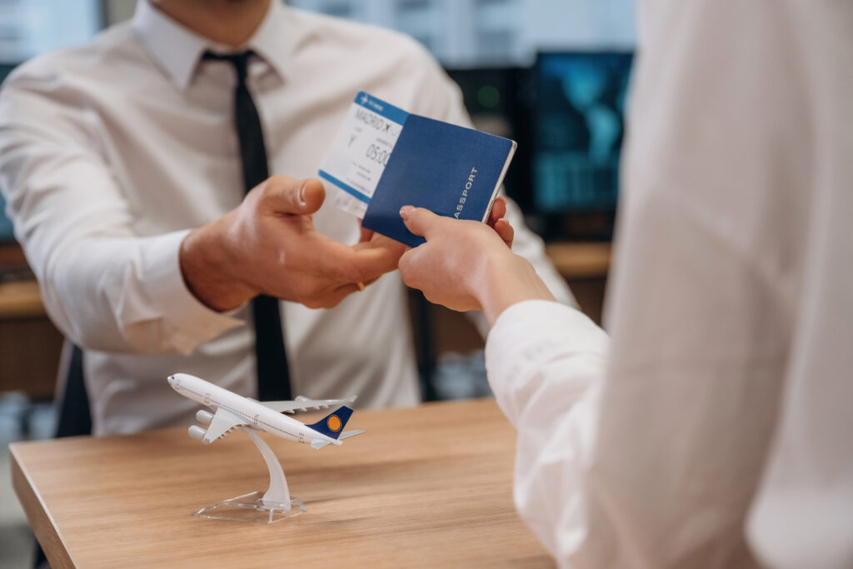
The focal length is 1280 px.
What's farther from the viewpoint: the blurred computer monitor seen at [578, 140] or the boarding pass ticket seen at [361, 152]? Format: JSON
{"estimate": "blurred computer monitor"}

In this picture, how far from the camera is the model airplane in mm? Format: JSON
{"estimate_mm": 977}

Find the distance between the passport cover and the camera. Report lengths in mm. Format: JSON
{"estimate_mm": 968}

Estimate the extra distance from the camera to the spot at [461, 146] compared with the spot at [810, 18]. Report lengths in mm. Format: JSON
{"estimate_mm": 309}

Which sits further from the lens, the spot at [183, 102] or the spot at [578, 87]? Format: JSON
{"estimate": "spot at [578, 87]"}

